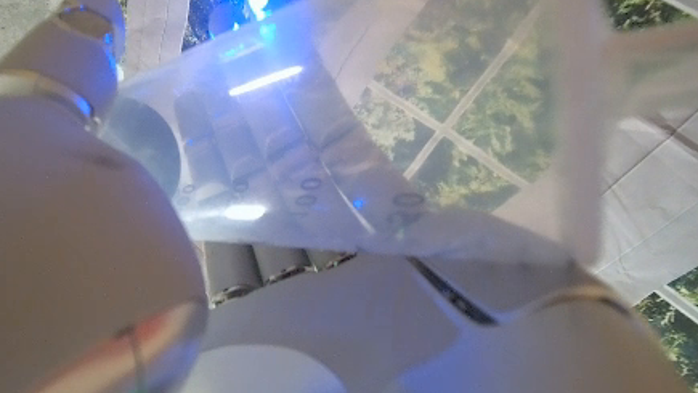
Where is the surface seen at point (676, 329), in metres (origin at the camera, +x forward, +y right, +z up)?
(0.457, 0.334, -0.128)

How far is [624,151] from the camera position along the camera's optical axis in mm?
413

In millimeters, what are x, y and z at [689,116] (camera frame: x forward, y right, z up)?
(388, 298, 67)

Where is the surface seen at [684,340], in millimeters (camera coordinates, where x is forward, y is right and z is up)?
(457, 341, -138)

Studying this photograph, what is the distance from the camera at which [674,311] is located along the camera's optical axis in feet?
1.48

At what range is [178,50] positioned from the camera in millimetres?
599

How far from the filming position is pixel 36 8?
67.3 centimetres

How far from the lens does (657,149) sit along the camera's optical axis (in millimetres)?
404

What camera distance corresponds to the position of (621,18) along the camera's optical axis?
0.38m

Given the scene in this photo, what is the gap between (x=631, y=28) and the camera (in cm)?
38.0

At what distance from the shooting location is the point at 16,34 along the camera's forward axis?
669mm

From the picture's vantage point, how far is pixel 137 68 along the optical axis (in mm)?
657
